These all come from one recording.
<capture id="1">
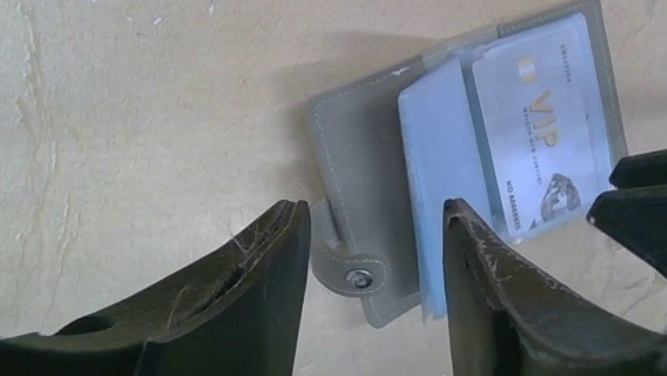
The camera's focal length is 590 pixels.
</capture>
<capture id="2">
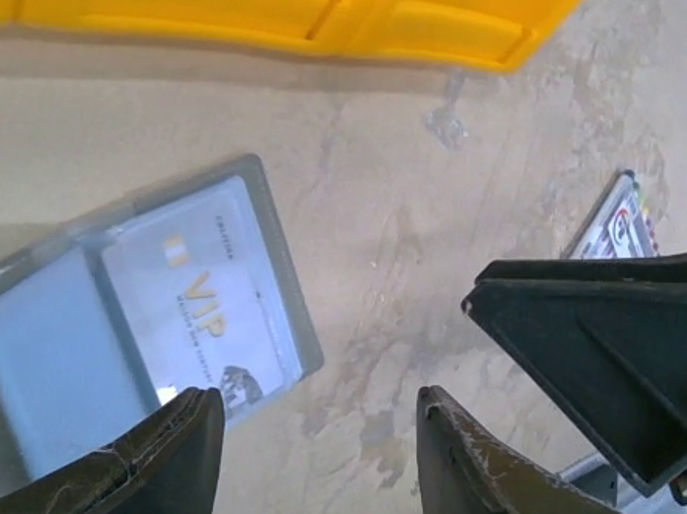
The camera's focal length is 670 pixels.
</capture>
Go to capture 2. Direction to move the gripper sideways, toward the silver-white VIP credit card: left.
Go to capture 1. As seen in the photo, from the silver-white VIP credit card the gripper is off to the left.
